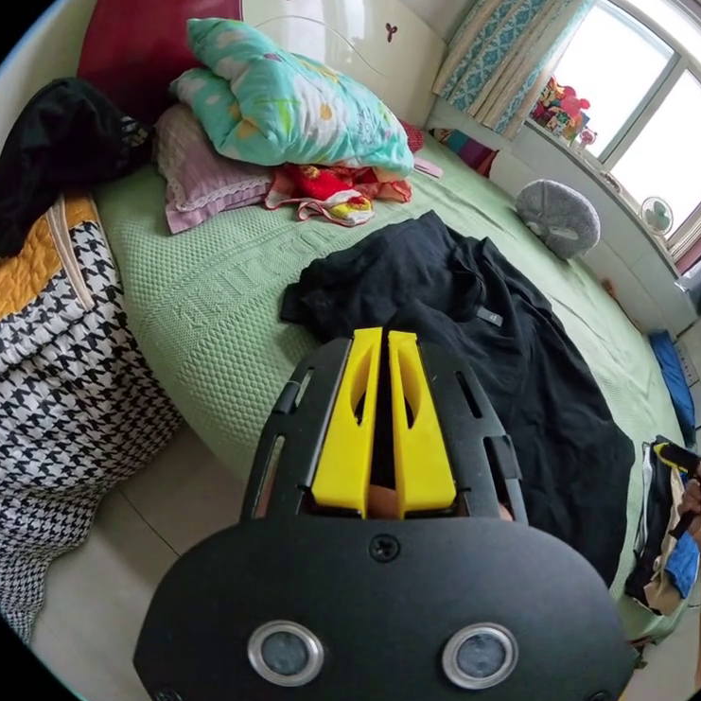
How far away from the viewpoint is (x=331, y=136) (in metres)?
0.283

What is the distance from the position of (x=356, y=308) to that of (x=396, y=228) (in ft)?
0.429

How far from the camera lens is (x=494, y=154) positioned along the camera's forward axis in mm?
966

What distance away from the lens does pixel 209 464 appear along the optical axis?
510 millimetres

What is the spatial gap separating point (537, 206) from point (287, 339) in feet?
3.544

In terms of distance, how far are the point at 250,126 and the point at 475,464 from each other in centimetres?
35.2

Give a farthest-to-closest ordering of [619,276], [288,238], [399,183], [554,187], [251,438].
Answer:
[619,276], [554,187], [399,183], [288,238], [251,438]

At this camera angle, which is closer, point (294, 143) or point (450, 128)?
point (294, 143)

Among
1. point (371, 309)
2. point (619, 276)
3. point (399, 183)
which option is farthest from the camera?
point (619, 276)

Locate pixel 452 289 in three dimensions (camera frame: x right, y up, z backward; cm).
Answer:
(12.3, 7.5, -30.0)

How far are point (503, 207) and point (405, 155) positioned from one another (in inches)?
27.41

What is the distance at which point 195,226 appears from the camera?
0.888 feet

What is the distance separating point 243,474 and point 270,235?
27.6 cm

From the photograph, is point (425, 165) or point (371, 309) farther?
point (425, 165)

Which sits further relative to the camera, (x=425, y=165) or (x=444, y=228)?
(x=425, y=165)

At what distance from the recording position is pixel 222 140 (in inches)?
9.41

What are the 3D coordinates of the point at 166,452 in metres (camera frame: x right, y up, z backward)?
(-0.408, -0.220, -0.482)

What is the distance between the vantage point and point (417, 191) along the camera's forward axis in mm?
576

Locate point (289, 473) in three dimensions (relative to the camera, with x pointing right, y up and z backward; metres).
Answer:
(-0.018, -0.033, -0.068)

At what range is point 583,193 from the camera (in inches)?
31.79

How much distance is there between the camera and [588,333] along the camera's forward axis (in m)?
0.507

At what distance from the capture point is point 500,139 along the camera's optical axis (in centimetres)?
90.2

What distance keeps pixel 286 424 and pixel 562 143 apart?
1545 mm
